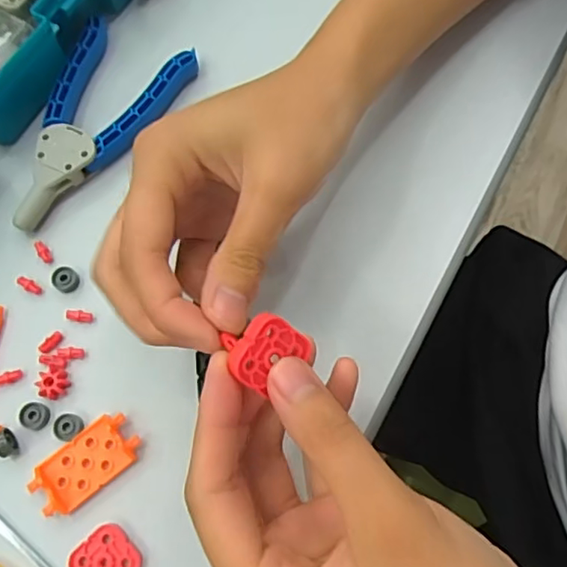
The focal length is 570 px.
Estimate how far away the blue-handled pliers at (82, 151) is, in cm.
30.8
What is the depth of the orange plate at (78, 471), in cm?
25.6
